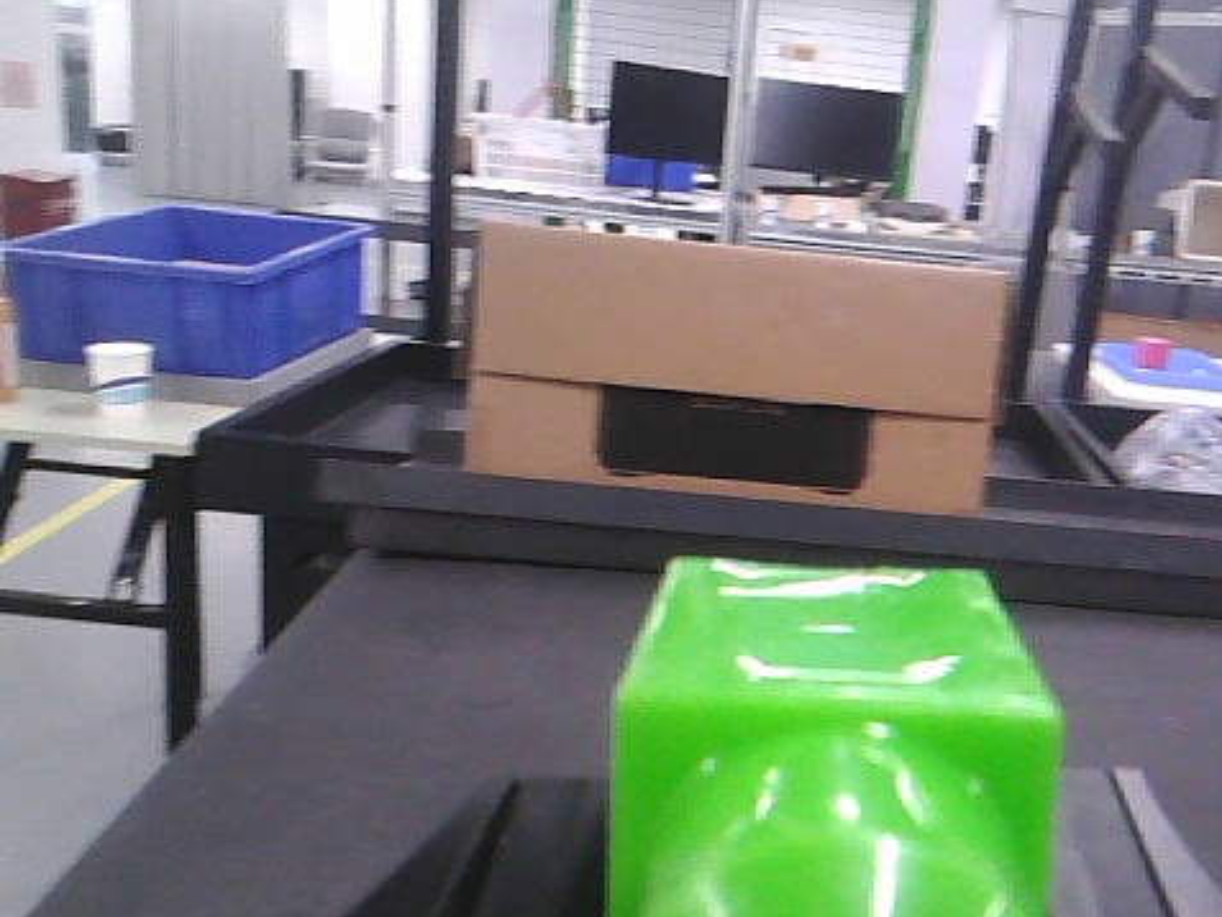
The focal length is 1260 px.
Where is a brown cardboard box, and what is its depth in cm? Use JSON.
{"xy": [731, 362], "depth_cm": 105.1}
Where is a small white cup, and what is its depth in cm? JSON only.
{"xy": [119, 367], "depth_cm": 144.1}
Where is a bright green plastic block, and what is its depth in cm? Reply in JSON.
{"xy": [836, 695], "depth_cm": 8.9}
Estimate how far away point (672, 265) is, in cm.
102.9
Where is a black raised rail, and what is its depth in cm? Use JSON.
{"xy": [772, 516], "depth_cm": 106.1}
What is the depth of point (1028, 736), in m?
0.090
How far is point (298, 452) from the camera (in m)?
1.394
